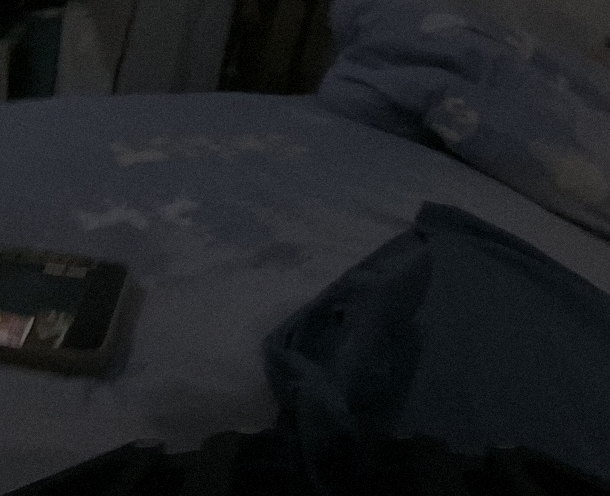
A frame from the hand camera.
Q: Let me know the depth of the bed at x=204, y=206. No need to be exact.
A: ~33 centimetres
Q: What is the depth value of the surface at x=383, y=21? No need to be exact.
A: ~83 centimetres
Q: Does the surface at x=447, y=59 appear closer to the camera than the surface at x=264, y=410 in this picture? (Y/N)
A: N
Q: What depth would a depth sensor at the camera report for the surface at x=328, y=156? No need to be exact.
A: ~55 centimetres
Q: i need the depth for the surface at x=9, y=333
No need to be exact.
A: ~15 centimetres
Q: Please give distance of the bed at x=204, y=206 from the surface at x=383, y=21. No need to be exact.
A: ~68 centimetres
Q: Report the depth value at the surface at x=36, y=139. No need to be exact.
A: ~39 centimetres
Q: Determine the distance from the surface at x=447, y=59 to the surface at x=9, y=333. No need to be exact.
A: ~76 centimetres
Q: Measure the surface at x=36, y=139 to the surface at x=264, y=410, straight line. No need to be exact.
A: ~37 centimetres
